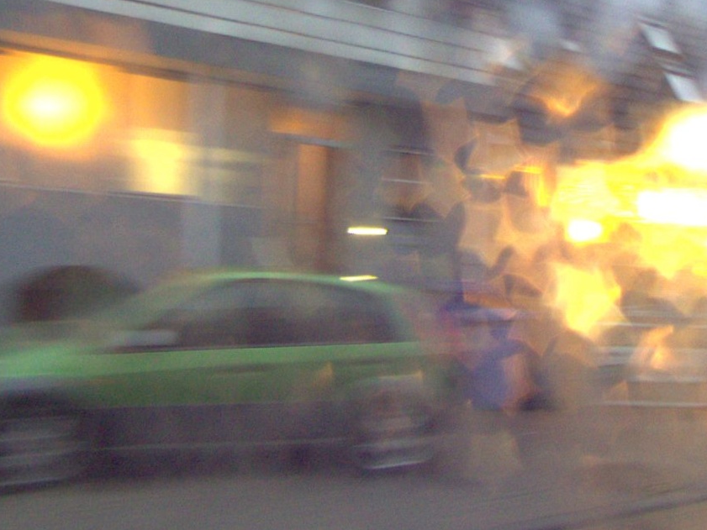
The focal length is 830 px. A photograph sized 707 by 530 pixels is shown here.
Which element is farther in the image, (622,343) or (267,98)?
(267,98)

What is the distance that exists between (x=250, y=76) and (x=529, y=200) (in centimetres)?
330

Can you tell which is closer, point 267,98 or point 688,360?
point 688,360

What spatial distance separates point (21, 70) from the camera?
8.66 metres

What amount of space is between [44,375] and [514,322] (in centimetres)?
484

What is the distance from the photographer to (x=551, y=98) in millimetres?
13021

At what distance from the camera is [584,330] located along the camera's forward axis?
28.9 ft

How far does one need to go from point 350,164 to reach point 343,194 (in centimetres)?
36

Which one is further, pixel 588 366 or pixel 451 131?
pixel 451 131

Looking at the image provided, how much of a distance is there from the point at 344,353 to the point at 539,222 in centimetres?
362

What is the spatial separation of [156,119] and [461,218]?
382 centimetres

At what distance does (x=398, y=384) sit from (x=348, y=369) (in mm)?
396

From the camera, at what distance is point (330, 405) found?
19.9 feet

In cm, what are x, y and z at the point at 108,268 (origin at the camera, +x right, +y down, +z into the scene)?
(-248, 3, 898)

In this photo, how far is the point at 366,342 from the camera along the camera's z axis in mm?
6192

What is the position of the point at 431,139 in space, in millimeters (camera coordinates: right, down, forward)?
(1006, -1530, 10443)

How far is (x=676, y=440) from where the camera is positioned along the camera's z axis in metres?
8.65

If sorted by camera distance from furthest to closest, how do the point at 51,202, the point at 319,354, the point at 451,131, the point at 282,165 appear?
the point at 451,131
the point at 282,165
the point at 51,202
the point at 319,354

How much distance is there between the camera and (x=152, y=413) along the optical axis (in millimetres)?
5695

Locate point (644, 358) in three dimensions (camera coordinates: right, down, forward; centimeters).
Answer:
(320, 99, 876)

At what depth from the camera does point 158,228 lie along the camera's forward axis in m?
9.14

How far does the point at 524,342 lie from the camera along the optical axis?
8967 millimetres

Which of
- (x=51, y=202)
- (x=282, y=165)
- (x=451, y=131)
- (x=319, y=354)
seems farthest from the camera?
(x=451, y=131)
